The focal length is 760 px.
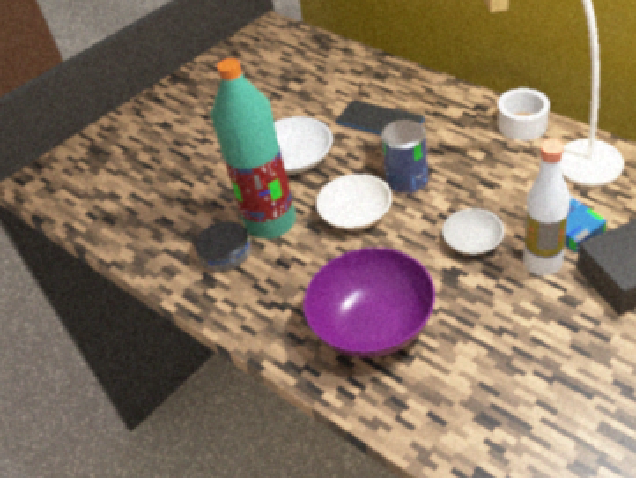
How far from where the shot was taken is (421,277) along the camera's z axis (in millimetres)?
1100

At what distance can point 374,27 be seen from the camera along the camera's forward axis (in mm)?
1750

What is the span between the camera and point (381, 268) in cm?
114.4

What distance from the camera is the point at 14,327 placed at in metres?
2.38

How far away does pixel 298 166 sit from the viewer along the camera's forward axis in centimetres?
132.6

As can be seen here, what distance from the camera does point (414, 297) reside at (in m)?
1.11

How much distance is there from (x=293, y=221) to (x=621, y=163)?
1.864ft

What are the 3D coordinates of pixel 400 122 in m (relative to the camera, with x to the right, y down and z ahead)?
(0.138, -0.195, 1.257)

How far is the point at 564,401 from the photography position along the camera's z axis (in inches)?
38.58

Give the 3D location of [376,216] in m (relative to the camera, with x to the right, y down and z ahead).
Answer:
(0.097, -0.038, 1.261)

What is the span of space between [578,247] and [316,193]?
0.47 meters

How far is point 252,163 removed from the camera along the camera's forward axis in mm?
1153

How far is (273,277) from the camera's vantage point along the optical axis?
1.21 metres

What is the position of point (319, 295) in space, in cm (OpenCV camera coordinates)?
(0.3, 8.2, 112.1)
